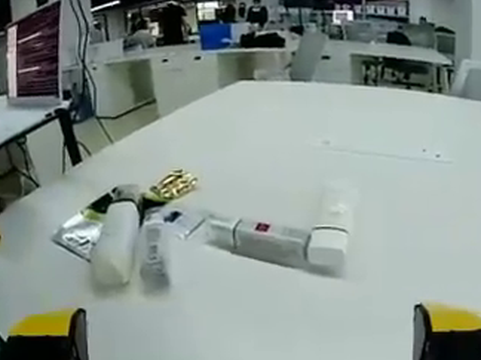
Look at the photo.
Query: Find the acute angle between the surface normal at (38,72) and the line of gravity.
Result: roughly 78 deg
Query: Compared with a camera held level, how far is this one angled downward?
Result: roughly 29 deg
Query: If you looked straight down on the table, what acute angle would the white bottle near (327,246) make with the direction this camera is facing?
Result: roughly 22 deg
